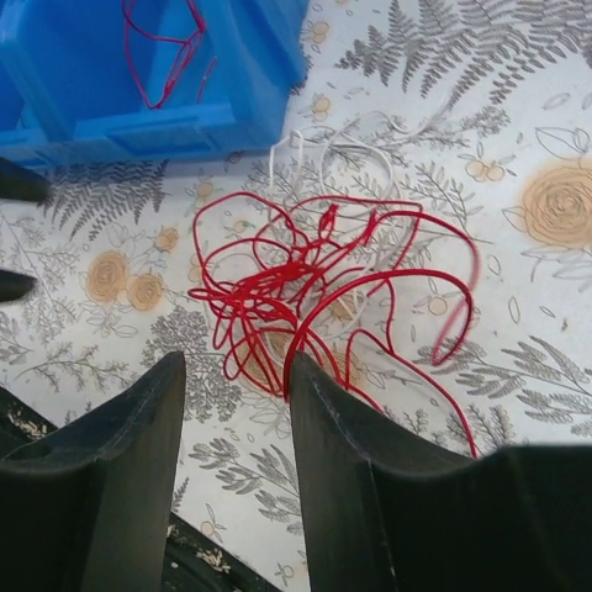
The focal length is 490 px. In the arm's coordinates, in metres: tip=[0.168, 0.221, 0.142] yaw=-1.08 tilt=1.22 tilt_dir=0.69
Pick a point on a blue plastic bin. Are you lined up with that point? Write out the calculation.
Blue plastic bin: at (27, 77)
Where the gripper would land if lowered straight down: (351, 399)
Error right in the image ≈ -0.163 m
Error up in the image ≈ 0.196 m
Image right, in the arm's axes = (cos(yaw), sin(yaw)) = (cos(-1.08), sin(-1.08)) = (0.471, -0.882)
Image up, in the arm's axes = (-sin(yaw), cos(yaw)) = (0.882, 0.471)
Move = error right · image right + error up · image up = -0.163 · (0.471, -0.882) + 0.196 · (0.882, 0.471) = (0.096, 0.236) m
Target = tip + move = (0.168, 0.221) + (0.096, 0.236) = (0.264, 0.457) m
Distance to move = √(0.096² + 0.236²) = 0.255 m
Lined up (within 0.02 m)? 0.255 ≥ 0.02, so no
